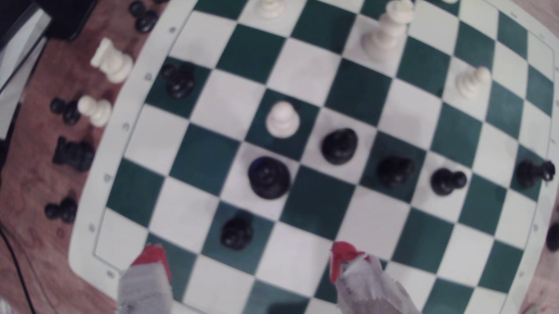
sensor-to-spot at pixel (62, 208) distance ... 19.9 cm
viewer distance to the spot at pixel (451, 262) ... 21.3 cm
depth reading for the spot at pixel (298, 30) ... 22.4 cm
